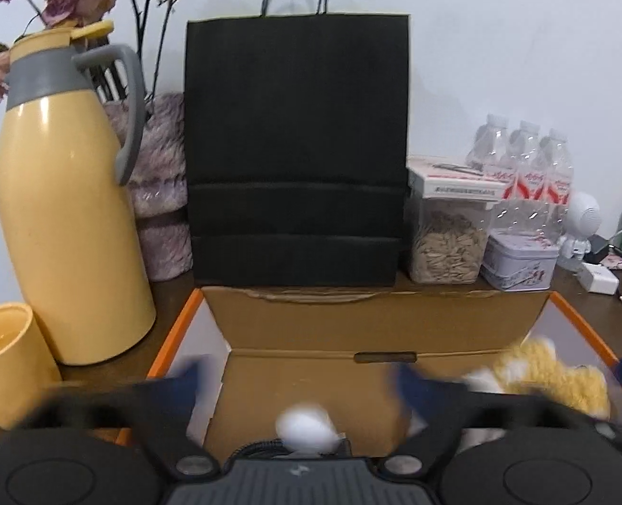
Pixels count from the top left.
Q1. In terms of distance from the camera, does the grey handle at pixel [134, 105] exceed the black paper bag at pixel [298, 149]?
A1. no

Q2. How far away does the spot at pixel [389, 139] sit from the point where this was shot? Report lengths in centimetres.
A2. 37.0

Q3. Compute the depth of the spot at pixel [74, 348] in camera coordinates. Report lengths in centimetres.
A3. 27.1

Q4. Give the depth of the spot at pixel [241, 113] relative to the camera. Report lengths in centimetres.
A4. 36.8

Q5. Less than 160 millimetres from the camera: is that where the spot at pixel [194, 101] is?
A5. no

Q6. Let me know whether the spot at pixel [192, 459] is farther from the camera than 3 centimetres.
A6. yes

